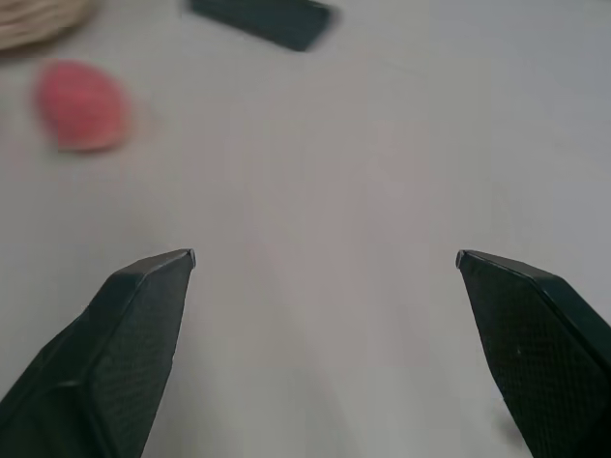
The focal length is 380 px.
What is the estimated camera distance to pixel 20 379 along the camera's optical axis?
0.055 meters

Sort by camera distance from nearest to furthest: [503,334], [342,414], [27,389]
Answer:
[27,389]
[503,334]
[342,414]

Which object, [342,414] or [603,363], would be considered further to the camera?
[342,414]

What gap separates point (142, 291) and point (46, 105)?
0.225m

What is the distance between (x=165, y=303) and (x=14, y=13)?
0.327 meters

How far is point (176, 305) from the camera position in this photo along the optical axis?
91 millimetres

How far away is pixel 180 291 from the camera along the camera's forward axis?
0.094 metres

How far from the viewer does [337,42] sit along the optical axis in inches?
14.75

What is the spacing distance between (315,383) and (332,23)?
1.119ft

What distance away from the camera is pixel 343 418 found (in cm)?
17.9

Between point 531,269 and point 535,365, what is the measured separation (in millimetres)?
19

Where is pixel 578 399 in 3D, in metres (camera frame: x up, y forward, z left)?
(-0.027, 0.061, -0.043)

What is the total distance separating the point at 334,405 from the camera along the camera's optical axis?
182 mm

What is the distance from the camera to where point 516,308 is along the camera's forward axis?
76 millimetres

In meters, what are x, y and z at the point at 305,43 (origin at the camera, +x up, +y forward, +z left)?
(0.172, 0.352, 0.000)

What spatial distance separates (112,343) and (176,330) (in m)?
0.032

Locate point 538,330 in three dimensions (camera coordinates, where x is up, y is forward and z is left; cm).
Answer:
(-1.9, 7.0, -4.2)

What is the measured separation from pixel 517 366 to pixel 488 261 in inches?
0.93

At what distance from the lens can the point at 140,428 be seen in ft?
0.225

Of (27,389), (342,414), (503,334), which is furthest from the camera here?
(342,414)

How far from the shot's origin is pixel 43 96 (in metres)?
0.231

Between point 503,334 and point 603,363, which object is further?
point 503,334
